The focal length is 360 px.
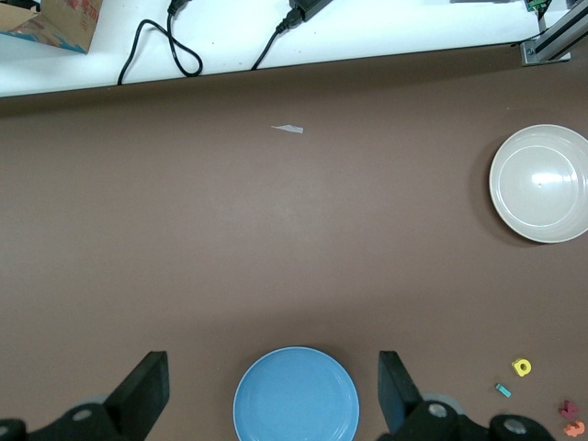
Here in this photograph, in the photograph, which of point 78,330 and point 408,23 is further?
point 408,23

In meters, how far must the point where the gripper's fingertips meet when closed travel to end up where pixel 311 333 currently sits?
0.437

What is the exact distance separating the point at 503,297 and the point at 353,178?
12.57 inches

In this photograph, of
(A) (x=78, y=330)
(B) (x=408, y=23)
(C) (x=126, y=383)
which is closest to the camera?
(C) (x=126, y=383)

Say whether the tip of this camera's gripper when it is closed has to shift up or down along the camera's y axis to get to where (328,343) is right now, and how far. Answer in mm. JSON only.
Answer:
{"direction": "down", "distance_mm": 132}

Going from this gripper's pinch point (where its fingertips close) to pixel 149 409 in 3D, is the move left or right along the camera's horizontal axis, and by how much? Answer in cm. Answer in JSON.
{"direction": "left", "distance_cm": 4.4}

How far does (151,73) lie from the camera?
606mm

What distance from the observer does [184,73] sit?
60.8cm

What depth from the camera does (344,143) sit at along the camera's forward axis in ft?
1.980

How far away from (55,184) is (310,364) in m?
0.519

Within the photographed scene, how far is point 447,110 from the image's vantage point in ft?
1.998

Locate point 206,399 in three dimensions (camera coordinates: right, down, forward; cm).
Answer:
(-14.7, 28.4, 57.6)

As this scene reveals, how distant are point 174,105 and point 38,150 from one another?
24.1cm

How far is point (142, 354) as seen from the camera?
579 mm

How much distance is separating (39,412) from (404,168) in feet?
2.359

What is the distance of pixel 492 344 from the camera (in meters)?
0.586

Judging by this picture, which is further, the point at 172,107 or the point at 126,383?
the point at 172,107

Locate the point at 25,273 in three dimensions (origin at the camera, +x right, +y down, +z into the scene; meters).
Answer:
(-0.450, 0.081, 0.584)

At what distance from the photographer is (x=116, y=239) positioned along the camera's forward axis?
58.9cm

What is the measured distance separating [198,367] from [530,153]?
2.164 ft

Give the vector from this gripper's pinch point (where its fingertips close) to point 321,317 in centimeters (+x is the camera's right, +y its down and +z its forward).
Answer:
(5.0, 9.1, 42.1)

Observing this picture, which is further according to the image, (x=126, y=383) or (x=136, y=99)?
(x=136, y=99)

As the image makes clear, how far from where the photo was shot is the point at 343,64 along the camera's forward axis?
2.008 ft

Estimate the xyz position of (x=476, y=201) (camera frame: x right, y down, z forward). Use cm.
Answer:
(30.4, -3.9, 60.0)

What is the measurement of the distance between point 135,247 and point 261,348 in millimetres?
267

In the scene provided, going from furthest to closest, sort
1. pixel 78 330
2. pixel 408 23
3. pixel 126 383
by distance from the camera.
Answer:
1. pixel 408 23
2. pixel 78 330
3. pixel 126 383

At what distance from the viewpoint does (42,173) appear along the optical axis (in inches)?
23.39
